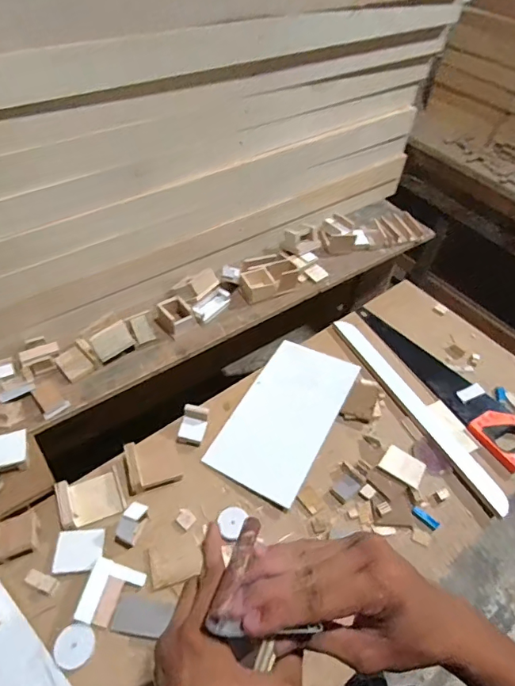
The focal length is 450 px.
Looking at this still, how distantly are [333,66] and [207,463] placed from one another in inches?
36.00

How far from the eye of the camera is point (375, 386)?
96.8 centimetres

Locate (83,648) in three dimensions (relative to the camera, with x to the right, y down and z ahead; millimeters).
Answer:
(-249, 437, 649)

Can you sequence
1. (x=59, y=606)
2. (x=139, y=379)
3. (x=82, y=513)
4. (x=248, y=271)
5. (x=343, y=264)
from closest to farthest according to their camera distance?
1. (x=59, y=606)
2. (x=82, y=513)
3. (x=139, y=379)
4. (x=248, y=271)
5. (x=343, y=264)

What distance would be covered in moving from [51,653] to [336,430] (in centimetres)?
58.3

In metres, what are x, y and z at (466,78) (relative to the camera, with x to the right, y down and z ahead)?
(0.842, -1.069, 1.831)

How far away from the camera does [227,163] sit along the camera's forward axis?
1.031m

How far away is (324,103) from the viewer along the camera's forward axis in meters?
1.101

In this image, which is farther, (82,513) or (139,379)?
(139,379)

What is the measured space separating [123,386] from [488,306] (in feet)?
5.424

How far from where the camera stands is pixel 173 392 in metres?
1.026

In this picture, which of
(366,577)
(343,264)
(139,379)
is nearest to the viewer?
(366,577)

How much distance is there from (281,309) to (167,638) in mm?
885

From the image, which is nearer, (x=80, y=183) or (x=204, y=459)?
(x=204, y=459)

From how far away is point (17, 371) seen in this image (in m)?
0.922

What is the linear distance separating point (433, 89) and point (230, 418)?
1.792m

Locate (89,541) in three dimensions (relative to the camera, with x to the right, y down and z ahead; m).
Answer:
(-0.274, 0.325, 0.743)

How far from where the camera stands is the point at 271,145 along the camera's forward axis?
1070 mm

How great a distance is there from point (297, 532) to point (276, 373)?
325 mm

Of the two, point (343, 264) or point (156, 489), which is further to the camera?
point (343, 264)

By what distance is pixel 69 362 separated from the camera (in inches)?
37.33

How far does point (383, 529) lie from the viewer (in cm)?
79.8

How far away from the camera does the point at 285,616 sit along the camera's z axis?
28.1 cm
